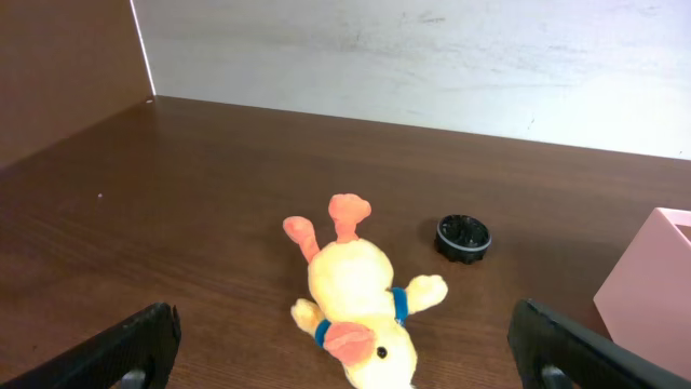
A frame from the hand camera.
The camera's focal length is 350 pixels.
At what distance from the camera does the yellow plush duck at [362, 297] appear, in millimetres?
245 millimetres
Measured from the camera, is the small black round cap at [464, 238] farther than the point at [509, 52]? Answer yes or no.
no
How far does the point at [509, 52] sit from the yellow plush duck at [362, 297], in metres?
0.461 metres
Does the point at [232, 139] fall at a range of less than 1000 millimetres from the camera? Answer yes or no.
yes
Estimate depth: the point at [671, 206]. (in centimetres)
43.8 centimetres
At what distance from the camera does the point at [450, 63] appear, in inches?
21.7 inches
